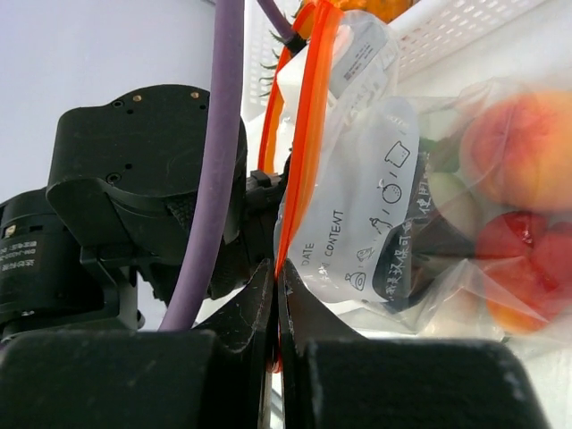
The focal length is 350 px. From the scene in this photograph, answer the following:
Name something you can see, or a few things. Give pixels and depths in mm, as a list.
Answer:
- zip-top bag (375, 206): 167 mm

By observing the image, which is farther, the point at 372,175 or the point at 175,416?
the point at 372,175

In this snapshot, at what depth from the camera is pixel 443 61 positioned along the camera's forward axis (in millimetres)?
318

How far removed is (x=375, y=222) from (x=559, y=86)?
7.49 inches

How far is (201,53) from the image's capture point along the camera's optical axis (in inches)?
32.57

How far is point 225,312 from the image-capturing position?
3.48 inches

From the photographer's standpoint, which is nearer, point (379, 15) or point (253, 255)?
point (253, 255)

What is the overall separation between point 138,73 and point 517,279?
2.584ft

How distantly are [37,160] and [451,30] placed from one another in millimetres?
719

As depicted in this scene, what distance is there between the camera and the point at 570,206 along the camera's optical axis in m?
0.211

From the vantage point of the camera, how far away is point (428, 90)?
12.82 inches

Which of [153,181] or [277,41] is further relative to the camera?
[277,41]

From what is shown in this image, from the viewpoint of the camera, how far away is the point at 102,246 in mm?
149

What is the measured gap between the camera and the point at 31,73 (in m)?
0.644

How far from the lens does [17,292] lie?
5.83 inches

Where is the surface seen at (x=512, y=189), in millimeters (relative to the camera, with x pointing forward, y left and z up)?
(229, -150, 18)

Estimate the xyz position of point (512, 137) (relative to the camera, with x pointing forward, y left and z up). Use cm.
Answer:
(23.0, -15.1, 5.3)

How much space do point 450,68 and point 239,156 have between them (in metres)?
0.277
